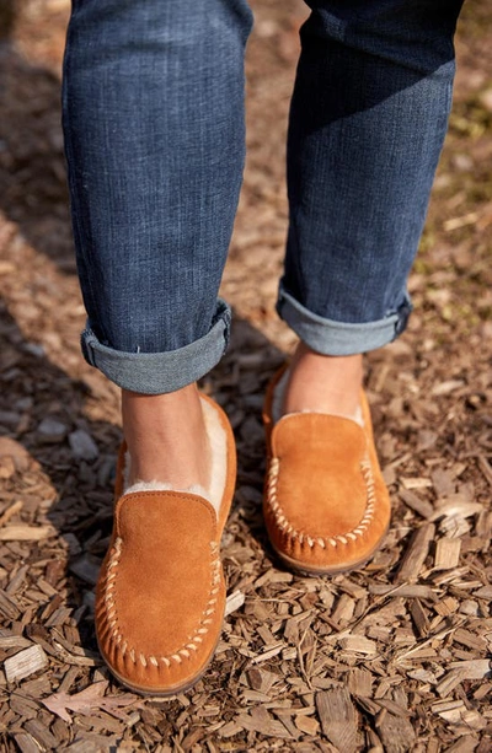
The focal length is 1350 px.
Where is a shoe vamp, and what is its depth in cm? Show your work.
Pixel: (164, 571)
Edge pixels: (155, 652), (170, 493)
Span in pixels = √((170 − 155)² + (652 − 493)²) = 160 px
Physical span ≈ 11.9 cm
Distance = focal length × physical span ÷ span in pixels = 1350 × 11.9 ÷ 160 = 100.4 cm
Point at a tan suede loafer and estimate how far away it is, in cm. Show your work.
Pixel: (165, 582)
Edge pixels: (145, 693), (202, 396)
Span in pixels = √((202 − 145)² + (693 − 396)²) = 302 px
Physical span ≈ 22.3 cm
Distance = focal length × physical span ÷ span in pixels = 1350 × 22.3 ÷ 302 = 99.7 cm
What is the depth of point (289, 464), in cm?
110.7
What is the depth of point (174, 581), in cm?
99.5
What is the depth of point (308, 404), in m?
1.128
